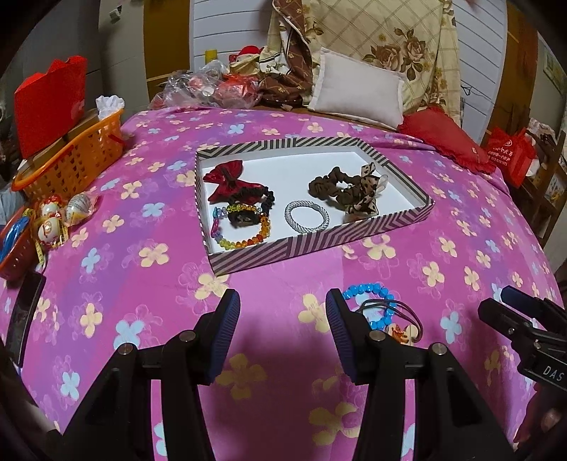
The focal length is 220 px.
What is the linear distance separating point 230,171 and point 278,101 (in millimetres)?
621

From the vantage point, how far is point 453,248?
265mm

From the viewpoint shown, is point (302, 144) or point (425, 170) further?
point (425, 170)

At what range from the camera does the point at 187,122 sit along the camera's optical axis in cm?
53.8

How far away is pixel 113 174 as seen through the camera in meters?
0.35

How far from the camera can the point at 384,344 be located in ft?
0.23

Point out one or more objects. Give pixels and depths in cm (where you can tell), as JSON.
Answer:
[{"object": "orange plastic basket", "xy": [71, 163]}, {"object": "white pillow", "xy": [358, 89], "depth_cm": 71.0}, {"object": "red frilled cushion", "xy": [443, 138], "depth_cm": 55.9}, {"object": "pink-purple flower-print sheet", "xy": [142, 284], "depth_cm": 20.1}, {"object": "red bow", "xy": [230, 181], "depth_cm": 29.3}]

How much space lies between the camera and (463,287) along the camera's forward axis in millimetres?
218

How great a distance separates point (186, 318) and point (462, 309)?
321 mm

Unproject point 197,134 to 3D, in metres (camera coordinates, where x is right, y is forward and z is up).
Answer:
(-0.216, 0.471, 0.259)

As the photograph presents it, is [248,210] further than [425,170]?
No

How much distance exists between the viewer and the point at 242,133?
47.3 cm

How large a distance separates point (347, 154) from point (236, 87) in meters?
0.60

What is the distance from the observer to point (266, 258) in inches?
8.70

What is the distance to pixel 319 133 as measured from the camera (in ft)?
1.60

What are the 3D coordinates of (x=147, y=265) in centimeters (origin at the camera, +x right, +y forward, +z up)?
(-15.9, 21.8, -3.2)

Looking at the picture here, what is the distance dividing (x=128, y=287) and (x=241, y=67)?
3.279 ft

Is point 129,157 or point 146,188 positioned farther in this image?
point 129,157
